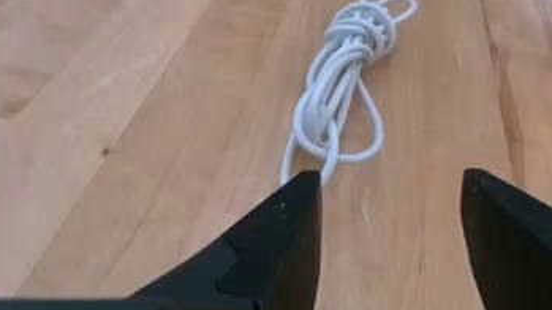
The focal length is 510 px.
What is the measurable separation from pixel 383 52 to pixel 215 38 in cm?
10.1

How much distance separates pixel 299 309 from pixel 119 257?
0.134 meters

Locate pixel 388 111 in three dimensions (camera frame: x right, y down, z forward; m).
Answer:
(0.061, -0.024, 0.272)

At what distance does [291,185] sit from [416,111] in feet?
0.642

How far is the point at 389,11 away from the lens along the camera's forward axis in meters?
0.346

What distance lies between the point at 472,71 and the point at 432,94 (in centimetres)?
4.2

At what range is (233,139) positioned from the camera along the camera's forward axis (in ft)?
0.810

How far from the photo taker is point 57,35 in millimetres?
287

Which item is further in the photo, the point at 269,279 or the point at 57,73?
the point at 57,73

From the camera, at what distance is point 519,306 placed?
0.076 meters

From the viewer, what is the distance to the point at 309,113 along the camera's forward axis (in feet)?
0.813

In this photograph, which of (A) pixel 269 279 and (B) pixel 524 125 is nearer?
(A) pixel 269 279

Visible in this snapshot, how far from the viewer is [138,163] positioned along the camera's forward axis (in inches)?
9.13

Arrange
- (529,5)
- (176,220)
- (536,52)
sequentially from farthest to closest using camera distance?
(529,5), (536,52), (176,220)

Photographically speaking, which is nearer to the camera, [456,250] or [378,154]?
[456,250]

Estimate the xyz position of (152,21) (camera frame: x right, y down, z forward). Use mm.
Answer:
(-72, -79, 307)

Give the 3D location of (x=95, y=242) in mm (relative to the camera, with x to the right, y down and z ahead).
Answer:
(-66, 32, 204)

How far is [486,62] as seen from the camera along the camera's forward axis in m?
0.316

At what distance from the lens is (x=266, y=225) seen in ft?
0.260

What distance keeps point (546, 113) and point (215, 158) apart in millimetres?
196

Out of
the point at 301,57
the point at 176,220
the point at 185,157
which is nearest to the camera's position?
the point at 176,220

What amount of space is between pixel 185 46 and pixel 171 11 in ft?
0.120

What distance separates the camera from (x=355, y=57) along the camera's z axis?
277mm
